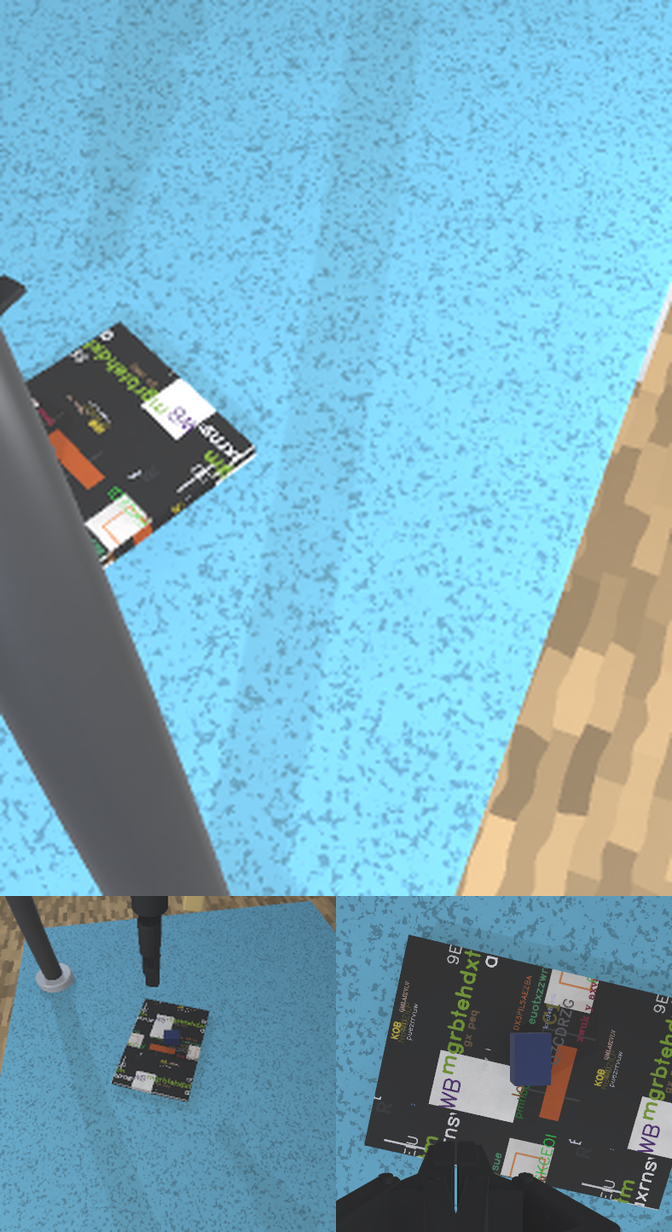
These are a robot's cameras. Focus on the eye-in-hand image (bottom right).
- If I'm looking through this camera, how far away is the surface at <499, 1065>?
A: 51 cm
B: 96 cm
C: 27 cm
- C
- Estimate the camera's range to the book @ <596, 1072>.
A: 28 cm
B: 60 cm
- A
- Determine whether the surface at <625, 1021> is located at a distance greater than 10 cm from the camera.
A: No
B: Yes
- B
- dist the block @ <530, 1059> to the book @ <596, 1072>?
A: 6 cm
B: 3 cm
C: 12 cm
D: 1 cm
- A
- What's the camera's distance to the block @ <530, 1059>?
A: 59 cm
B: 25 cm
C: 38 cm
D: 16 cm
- B
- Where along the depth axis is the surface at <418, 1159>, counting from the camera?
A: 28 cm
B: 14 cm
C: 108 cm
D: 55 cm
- A
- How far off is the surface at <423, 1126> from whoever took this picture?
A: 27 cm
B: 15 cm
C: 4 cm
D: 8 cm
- A
